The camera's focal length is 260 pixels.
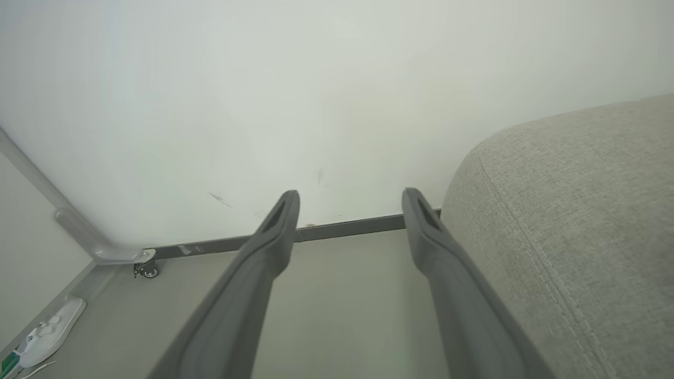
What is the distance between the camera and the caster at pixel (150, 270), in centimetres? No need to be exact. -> About 71 centimetres.
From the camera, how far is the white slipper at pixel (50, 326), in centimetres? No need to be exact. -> About 59 centimetres.
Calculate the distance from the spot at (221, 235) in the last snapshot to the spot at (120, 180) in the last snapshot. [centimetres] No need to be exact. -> About 27 centimetres.
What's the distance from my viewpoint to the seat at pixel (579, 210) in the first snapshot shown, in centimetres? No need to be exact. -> About 16 centimetres.
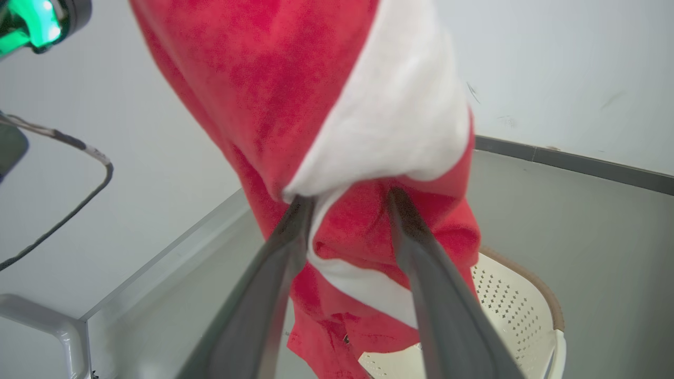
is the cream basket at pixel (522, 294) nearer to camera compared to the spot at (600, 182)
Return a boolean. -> True
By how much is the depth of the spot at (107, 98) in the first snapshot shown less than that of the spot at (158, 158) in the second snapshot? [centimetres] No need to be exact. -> 11 centimetres.
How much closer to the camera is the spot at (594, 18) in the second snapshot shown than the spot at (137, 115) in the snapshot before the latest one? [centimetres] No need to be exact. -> 11 centimetres.
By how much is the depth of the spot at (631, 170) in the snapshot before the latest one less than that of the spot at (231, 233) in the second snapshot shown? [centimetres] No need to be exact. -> 61 centimetres.
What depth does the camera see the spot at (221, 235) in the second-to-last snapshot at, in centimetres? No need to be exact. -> About 70 centimetres.
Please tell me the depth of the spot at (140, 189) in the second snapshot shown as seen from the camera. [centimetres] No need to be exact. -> About 61 centimetres.
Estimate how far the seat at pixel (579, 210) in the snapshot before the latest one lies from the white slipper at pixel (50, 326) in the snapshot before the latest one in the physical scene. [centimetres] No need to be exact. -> About 100 centimetres.
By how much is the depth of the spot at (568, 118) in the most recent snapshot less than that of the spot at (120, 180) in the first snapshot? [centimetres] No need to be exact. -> 10 centimetres.
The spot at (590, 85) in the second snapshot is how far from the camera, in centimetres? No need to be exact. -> About 46 centimetres.
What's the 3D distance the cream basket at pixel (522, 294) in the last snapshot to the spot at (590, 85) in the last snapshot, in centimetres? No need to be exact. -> About 41 centimetres.
